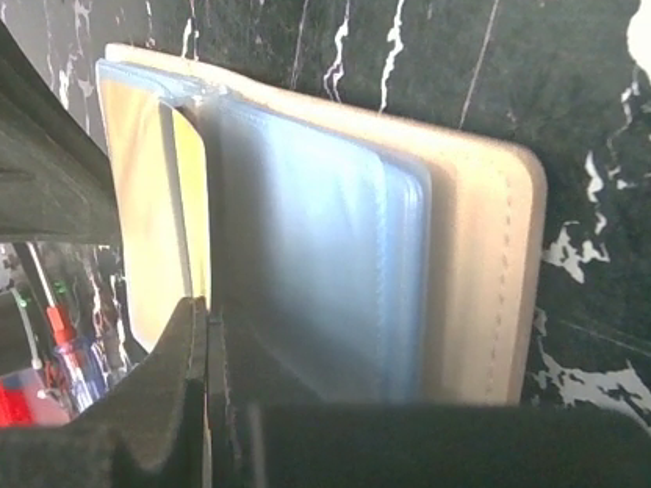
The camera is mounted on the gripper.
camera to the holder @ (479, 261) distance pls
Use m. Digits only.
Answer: 0.103
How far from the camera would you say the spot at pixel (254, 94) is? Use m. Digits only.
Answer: 0.141
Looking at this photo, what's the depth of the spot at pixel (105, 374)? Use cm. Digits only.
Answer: 35.9
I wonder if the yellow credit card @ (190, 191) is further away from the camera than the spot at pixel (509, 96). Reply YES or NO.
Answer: YES.
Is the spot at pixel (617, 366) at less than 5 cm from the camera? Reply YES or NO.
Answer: NO.
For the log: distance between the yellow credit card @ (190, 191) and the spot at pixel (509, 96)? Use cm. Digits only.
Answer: 9.0
